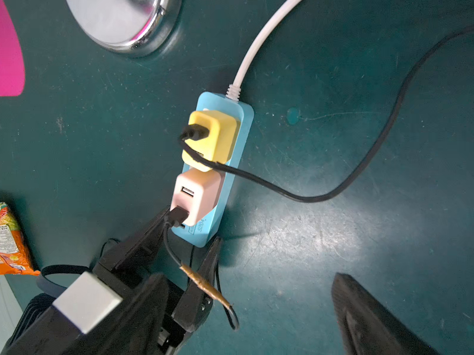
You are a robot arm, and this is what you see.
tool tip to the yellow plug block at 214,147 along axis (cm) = 8.9
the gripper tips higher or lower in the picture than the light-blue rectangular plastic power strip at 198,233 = lower
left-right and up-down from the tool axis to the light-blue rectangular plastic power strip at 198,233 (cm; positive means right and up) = [-5.4, -7.5]
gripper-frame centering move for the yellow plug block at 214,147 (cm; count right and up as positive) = [-2.4, 3.5]
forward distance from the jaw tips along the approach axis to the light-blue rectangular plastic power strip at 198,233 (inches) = 4.6
